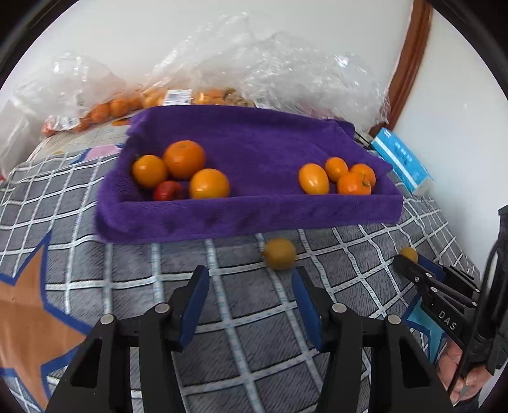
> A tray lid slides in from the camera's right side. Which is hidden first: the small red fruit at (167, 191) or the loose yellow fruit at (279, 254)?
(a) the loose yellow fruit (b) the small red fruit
a
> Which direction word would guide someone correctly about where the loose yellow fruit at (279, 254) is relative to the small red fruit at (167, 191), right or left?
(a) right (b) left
a
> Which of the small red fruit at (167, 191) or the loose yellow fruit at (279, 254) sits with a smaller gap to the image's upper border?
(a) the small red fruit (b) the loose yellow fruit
a
